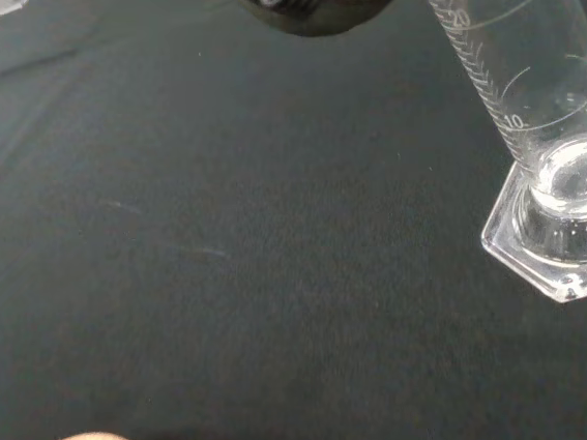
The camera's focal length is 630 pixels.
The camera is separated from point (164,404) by 252 millimetres.
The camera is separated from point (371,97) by 333 millimetres.
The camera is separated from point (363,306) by 241 millimetres.
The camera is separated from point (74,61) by 569 millimetres.
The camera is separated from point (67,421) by 269 millimetres.
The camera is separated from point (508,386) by 195 millimetres.
